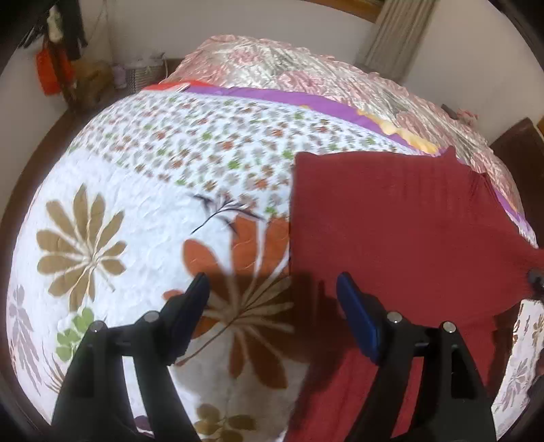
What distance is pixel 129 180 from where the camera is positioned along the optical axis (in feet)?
0.615

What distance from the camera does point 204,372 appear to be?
130 mm

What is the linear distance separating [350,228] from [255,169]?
108 millimetres

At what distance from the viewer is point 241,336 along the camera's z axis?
15.1cm

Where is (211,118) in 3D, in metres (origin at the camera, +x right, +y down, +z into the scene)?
(-0.076, -0.131, 0.230)

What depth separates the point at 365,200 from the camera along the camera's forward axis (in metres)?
0.198

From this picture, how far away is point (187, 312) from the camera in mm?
85

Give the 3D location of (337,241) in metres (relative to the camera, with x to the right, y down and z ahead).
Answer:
(0.058, 0.016, 0.185)

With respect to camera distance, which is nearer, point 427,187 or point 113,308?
point 113,308

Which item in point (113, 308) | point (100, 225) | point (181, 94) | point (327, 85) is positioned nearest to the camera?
point (113, 308)

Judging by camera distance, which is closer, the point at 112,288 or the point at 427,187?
the point at 112,288

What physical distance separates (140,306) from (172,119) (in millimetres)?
227

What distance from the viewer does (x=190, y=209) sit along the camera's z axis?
0.181 m

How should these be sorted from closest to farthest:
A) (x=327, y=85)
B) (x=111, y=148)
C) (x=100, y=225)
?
1. (x=100, y=225)
2. (x=111, y=148)
3. (x=327, y=85)

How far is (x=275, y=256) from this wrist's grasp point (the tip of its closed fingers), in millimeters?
54

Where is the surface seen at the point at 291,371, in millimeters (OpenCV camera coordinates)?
(16, 129, 148)

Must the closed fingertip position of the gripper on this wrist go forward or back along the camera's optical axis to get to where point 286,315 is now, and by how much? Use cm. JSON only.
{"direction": "forward", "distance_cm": 3.7}

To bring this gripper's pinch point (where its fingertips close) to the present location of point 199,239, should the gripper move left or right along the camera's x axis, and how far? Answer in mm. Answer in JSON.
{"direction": "left", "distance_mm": 63}

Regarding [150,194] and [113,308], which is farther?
[150,194]

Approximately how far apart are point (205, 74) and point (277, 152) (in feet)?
2.203

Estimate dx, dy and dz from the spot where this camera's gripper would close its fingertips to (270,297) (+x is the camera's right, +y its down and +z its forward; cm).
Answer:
(-0.2, 2.8, 4.0)

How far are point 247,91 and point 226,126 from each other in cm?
10.8

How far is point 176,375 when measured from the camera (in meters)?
0.122

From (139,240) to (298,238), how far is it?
0.478 feet

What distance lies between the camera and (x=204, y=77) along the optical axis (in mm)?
596

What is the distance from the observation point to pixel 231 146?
0.211 meters

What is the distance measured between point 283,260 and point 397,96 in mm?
1071
